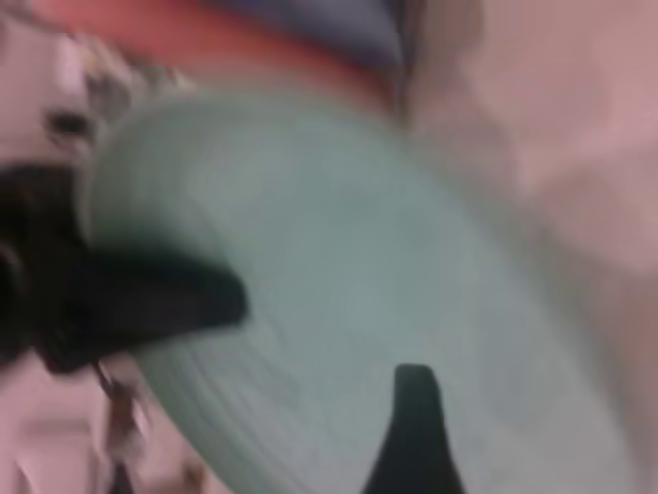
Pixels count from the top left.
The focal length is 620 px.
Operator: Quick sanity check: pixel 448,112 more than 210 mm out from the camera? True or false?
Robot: true
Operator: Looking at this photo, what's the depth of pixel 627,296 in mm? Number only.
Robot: 246
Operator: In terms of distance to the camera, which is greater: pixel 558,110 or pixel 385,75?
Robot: pixel 385,75
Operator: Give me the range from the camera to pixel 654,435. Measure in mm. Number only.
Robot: 235
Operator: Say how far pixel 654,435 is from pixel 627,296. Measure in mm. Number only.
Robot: 52
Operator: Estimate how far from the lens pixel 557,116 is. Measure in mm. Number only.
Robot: 279
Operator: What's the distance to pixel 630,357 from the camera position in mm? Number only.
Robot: 244
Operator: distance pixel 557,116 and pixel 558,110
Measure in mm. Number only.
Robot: 3
